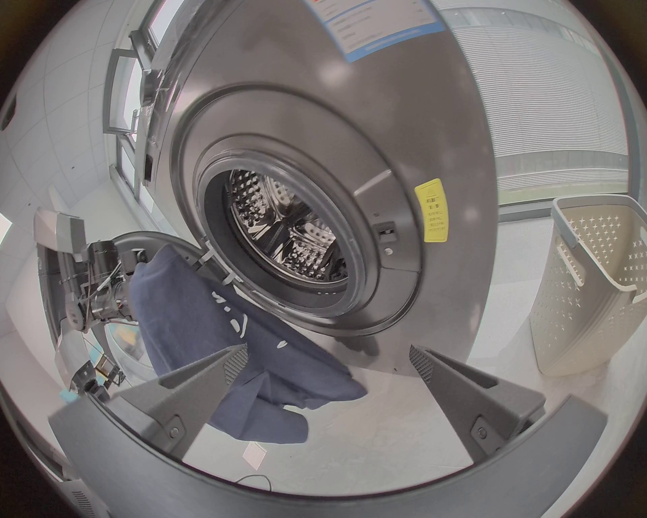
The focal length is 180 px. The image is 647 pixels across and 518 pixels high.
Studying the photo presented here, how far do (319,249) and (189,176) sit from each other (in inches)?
18.00

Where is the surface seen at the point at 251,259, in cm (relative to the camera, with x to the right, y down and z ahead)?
(-17.6, 0.2, 41.0)

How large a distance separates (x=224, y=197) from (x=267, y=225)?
0.281 m

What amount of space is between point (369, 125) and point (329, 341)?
445 mm

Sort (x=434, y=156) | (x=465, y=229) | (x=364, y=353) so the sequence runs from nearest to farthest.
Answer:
1. (x=434, y=156)
2. (x=465, y=229)
3. (x=364, y=353)

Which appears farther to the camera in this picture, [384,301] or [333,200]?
[384,301]

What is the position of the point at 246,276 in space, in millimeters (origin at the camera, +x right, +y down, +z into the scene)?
(-176, 39, 379)

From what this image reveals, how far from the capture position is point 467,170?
0.293ft

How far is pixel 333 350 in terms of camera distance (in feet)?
1.526

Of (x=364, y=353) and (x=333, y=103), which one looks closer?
(x=333, y=103)

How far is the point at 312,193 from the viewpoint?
16.1 centimetres

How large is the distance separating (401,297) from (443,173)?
0.155 m

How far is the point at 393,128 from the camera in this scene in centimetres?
9.4

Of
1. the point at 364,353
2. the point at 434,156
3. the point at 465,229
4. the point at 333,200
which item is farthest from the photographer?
the point at 364,353

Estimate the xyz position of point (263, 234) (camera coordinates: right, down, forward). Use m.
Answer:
(-0.196, -0.079, 0.551)

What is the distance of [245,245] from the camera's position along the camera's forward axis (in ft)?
1.300

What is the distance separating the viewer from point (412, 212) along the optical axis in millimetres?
130

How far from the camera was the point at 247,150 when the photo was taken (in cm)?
15.5

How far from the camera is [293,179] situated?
159 mm

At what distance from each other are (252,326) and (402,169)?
0.253 meters

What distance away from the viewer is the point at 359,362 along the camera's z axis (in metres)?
0.459

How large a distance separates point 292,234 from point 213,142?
482 mm
